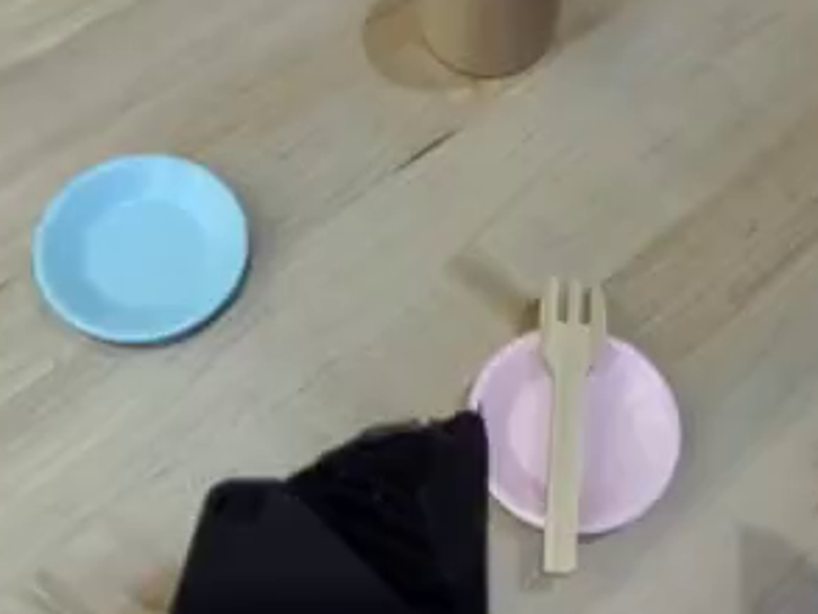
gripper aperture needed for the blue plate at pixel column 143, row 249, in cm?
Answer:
Somewhere near 8.0 centimeters.
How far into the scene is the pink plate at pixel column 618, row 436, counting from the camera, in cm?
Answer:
The depth is 37.8 centimeters.
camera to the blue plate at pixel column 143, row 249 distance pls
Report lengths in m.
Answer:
The depth is 0.393 meters.
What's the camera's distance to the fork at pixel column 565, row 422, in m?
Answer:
I'd estimate 0.374 meters.
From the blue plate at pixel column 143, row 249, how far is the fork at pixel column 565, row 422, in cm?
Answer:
About 17.5 centimeters.
